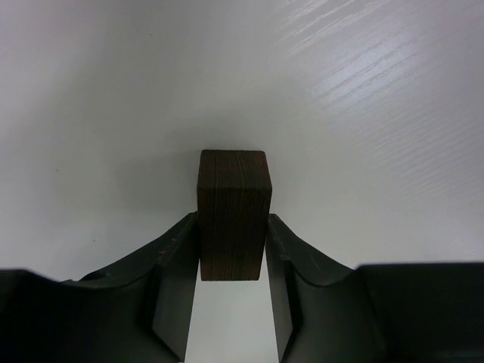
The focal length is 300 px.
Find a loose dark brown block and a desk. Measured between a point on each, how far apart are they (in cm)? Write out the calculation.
Loose dark brown block: pixel (233, 193), depth ≈ 11.4 cm
Desk: pixel (363, 113), depth ≈ 13.0 cm
Difference in the image plane ≈ 6.6 cm
Depth difference = 13.0 - 11.4 = 1.6 cm
Total distance = √(difference in the image plane² + depth difference²) = √(6.6² + 1.6²) = 6.8 cm
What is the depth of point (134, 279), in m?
0.068
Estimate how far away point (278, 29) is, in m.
0.108
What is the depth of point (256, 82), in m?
0.119
